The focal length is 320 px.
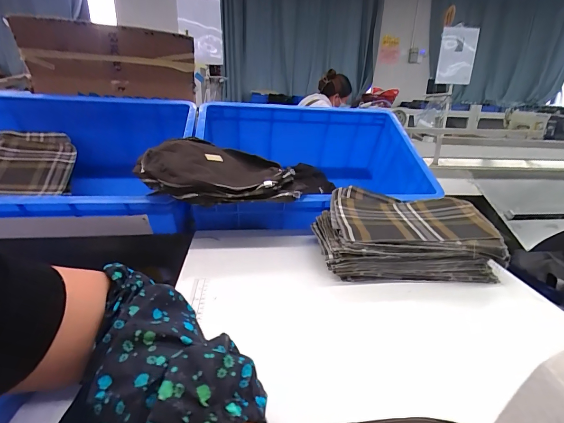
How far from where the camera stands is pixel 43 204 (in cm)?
55.9

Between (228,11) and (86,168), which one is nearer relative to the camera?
(86,168)

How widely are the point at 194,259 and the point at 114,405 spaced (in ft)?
1.052

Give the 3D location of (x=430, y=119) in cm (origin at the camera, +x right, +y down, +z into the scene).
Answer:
(108.8, -66.6, 226.8)

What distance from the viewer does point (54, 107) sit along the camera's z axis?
0.786 metres

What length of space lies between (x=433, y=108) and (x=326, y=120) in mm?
1565

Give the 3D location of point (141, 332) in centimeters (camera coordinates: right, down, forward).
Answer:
(-11.3, 9.8, 26.5)

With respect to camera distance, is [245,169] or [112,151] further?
[112,151]

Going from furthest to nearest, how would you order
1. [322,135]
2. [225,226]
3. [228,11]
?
[228,11], [322,135], [225,226]

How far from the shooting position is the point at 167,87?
3.071ft

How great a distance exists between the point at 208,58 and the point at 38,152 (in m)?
1.108

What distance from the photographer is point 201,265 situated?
0.516 metres

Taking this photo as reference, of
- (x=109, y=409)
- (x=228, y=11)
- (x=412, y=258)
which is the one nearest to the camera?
(x=109, y=409)

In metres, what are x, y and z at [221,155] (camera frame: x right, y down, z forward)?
(-0.120, -0.113, 0.655)

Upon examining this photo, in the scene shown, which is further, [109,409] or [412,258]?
[412,258]

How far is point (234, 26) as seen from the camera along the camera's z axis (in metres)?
2.038

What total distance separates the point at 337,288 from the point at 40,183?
646 mm

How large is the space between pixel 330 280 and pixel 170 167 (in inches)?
13.07

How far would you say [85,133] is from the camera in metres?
0.810

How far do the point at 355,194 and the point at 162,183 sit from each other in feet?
1.151

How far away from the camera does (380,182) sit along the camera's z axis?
953 mm

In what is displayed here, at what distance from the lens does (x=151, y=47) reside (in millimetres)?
851

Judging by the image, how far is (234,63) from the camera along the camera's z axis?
7.838 ft
